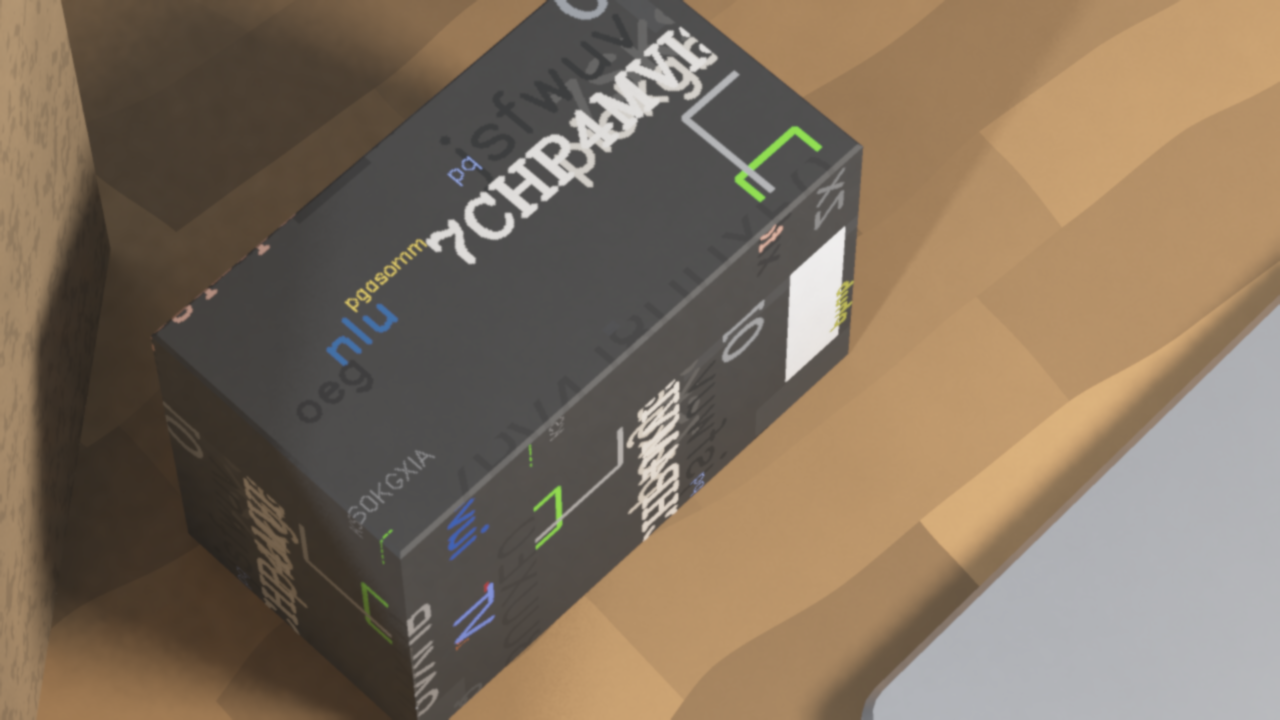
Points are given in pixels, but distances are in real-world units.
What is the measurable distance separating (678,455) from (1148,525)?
0.302 ft

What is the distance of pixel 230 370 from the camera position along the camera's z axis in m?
0.84

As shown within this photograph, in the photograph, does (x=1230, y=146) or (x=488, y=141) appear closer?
(x=488, y=141)

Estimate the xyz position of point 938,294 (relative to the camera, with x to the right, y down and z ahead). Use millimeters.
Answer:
(60, -13, 939)

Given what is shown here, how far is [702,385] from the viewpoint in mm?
880

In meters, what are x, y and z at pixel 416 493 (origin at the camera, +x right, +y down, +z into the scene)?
(-0.040, 0.024, 0.827)

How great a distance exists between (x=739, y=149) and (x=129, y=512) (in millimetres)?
148

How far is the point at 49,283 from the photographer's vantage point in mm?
875

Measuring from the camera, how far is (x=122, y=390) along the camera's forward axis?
3.048ft

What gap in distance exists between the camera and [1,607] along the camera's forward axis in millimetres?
847

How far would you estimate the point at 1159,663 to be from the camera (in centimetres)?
88.5

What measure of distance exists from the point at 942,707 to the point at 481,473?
0.11 m

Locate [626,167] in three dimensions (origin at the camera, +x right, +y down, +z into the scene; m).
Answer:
(-0.002, -0.036, 0.860)

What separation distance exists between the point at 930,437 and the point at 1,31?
0.22 m

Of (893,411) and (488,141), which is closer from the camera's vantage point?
(488,141)

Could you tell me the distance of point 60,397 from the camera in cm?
89.6

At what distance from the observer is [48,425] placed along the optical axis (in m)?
0.89

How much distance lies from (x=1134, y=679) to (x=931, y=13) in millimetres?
163

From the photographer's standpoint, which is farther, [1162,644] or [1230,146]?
[1230,146]

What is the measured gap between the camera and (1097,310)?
0.94m

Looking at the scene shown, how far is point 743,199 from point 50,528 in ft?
0.50
